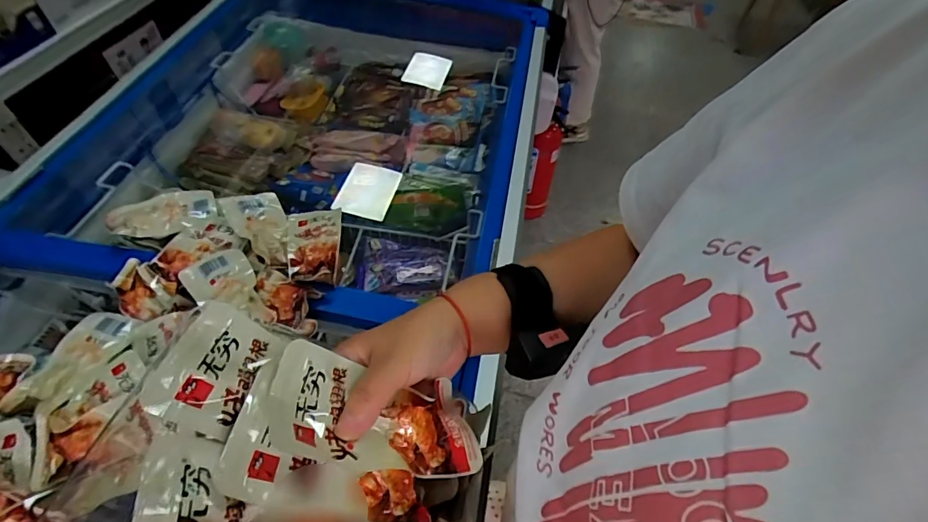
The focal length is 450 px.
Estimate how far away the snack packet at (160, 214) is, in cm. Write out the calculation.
Endpoints: (109, 231), (215, 199)
Actual span ≈ 15.3 cm
Span in pixels = √((215 - 109)² + (231 - 199)²) = 111 px
Distance from the camera = focal length × actual span / span in pixels = 450 × 15.3 / 111 = 62.0 cm
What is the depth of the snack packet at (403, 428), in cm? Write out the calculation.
Endpoints: (268, 393), (480, 449)
Actual span ≈ 14.9 cm
Span in pixels = √((480 - 268)² + (449 - 393)²) = 219 px
Distance from the camera = focal length × actual span / span in pixels = 450 × 14.9 / 219 = 30.6 cm
